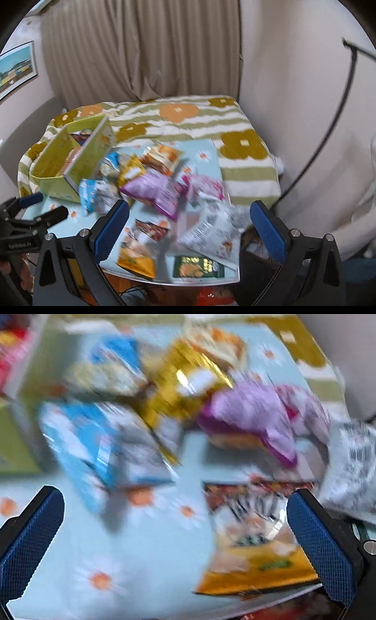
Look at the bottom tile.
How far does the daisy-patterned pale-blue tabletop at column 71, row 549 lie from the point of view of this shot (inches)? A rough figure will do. 10 in.
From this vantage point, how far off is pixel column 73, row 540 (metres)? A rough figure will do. 0.25 m.
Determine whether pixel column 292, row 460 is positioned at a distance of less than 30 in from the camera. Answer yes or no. Yes.
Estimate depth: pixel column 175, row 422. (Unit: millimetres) 284 mm.
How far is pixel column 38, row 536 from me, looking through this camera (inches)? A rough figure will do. 3 in.
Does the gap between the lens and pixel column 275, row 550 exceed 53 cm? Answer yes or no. No.
